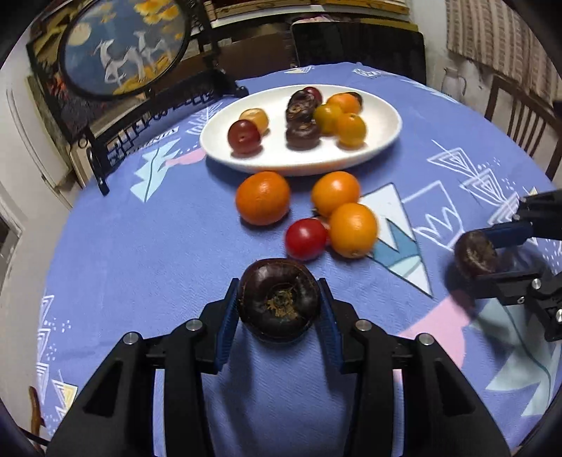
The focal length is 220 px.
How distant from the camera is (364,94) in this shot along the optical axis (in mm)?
263

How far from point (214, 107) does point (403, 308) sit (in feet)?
1.677

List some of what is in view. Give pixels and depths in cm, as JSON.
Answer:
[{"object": "dark chestnut", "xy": [279, 299], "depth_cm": 9.8}, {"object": "tabletop", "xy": [140, 246], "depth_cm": 19.6}]

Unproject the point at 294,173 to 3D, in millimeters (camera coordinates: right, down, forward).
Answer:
(14, -49, 182)

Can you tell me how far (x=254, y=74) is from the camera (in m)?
0.952

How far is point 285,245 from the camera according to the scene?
145 mm

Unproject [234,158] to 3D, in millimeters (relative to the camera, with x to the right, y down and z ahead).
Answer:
(-50, -83, 234)

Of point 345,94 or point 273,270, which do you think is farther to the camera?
point 345,94

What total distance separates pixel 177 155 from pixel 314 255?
0.277 m

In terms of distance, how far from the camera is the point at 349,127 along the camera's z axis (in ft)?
0.635

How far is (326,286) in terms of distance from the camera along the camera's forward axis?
0.355 feet

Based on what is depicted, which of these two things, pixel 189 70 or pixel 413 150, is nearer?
pixel 413 150

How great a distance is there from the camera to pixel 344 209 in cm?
13.7

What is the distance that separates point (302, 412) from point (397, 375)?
0.059 metres

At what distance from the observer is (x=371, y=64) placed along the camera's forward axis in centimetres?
106.5

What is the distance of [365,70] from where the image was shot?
1.434 ft

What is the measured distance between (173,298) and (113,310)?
0.076 meters

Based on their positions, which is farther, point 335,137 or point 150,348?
point 335,137
